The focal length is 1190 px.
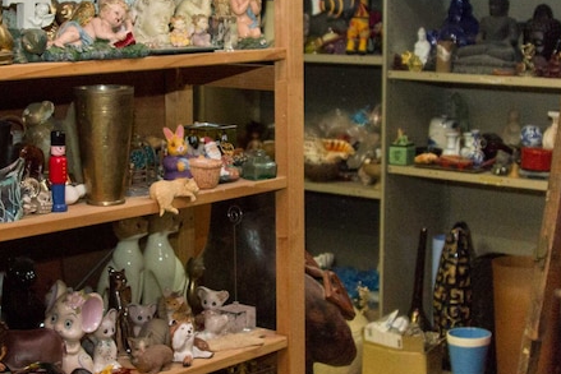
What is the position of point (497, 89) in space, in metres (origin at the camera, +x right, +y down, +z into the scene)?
(0.94, -0.42, 5.21)

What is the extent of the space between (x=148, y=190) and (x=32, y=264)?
13.5 inches

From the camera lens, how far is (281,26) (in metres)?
2.93

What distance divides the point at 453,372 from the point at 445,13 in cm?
155

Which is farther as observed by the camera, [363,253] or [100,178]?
[363,253]

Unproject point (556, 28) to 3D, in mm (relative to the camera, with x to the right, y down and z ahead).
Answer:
(1096, -631, 4781)

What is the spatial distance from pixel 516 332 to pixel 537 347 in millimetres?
980

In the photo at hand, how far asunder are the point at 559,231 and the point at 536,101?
1589 mm

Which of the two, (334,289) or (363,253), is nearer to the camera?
(334,289)

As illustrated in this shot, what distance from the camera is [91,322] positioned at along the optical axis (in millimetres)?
2672

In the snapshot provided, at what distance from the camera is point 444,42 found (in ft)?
16.0

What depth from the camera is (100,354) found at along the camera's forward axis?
2.70 m

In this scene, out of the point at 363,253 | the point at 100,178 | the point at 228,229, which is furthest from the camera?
the point at 363,253

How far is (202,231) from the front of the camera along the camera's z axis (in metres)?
3.19

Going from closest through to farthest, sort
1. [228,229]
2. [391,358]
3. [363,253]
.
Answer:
[228,229] < [391,358] < [363,253]

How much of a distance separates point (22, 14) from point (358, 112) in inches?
117

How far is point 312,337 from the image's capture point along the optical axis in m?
3.26

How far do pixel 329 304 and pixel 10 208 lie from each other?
111 centimetres

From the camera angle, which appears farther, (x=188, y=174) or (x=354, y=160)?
(x=354, y=160)

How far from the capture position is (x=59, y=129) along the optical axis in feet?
8.76

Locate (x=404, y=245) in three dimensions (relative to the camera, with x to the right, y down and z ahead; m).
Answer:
(0.53, 0.25, 5.17)

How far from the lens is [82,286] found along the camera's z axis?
3.01 meters

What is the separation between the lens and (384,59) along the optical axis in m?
4.95
